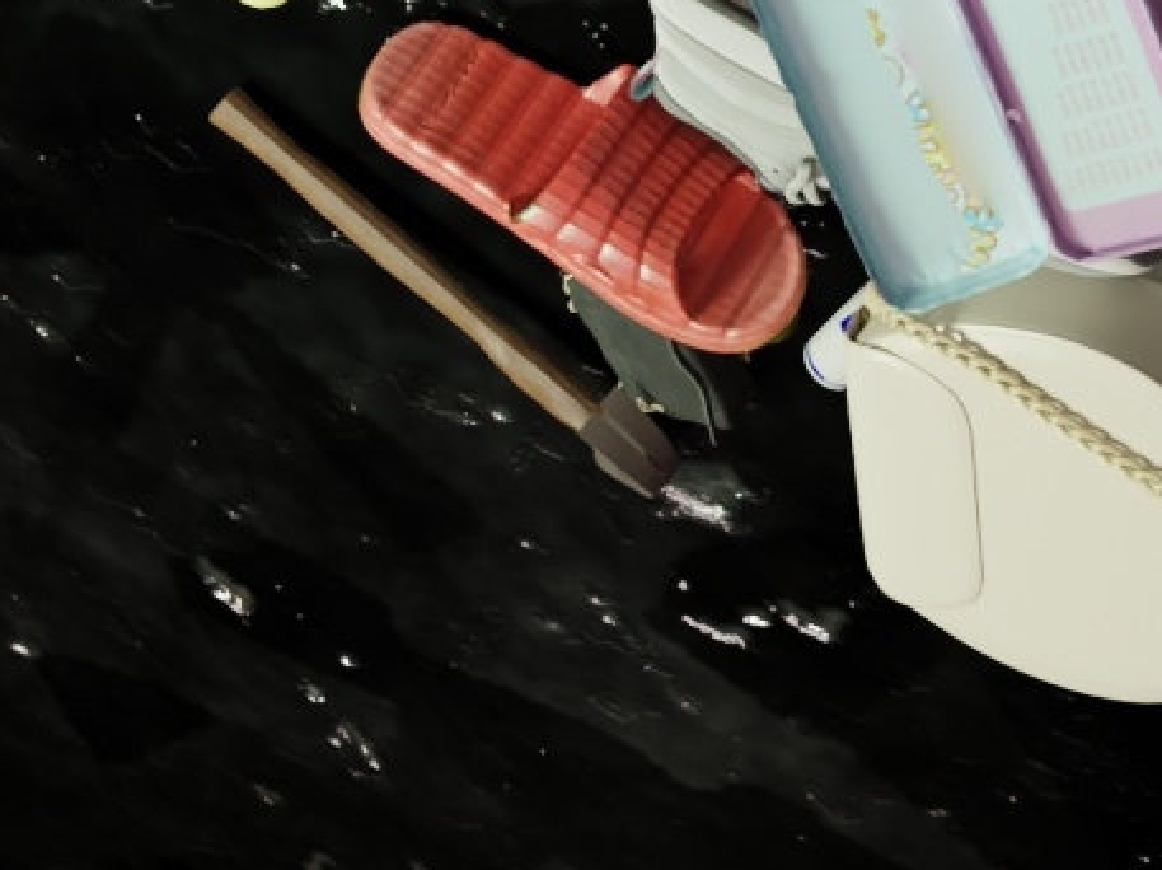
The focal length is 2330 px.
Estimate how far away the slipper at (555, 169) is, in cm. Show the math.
Edge pixels: (394, 34), (799, 312)
True size parallel to the image plane ≈ 23.9 cm
Size in pixels = √((799 − 394)² + (312 − 34)²) = 491 px
Depth = focal length × true size / size in pixels = 2330 × 23.9 / 491 = 113.4 cm
